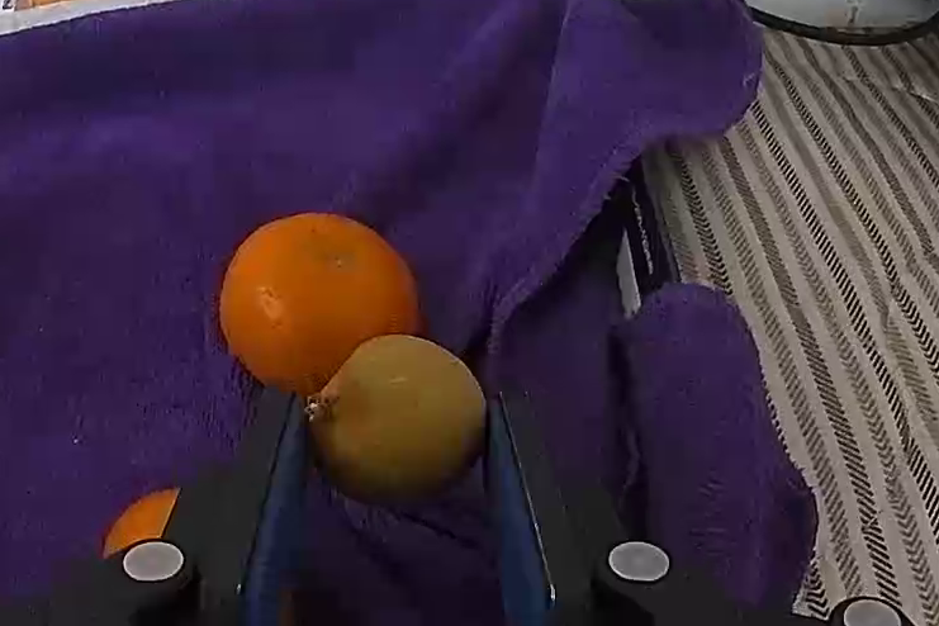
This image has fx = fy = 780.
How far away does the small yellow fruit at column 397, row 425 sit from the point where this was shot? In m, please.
Roughly 0.112 m from the viewpoint.
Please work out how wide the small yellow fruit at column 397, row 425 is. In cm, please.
Around 2.4 cm, I'd say.
